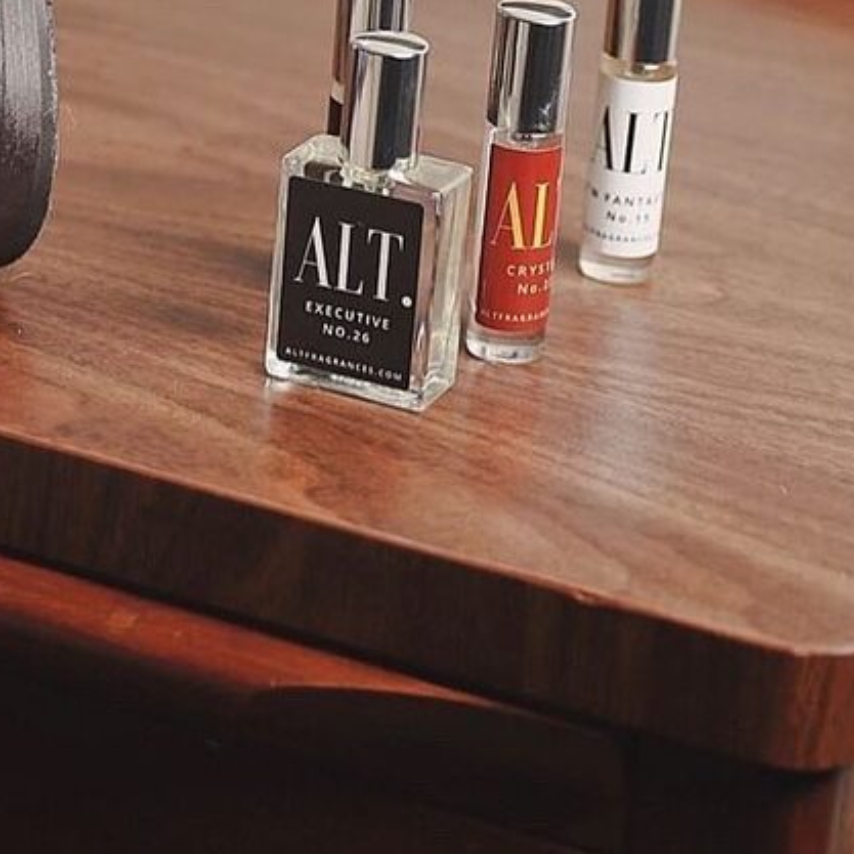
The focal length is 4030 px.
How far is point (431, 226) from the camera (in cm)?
101.6
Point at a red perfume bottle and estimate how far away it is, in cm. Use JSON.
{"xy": [519, 177], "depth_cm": 104.8}
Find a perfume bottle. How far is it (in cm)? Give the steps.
Position in the image: (369, 240)
Opposite edges: (361, 396), (386, 31)
Span in the image = √((386 − 361)² + (396 − 31)²) = 366 px
Physical span ≈ 9.3 cm
Depth = focal length × physical span / span in the image = 4030 × 9.3 / 366 = 102.4 cm
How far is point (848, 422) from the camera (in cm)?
104.9
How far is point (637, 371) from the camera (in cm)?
107.1
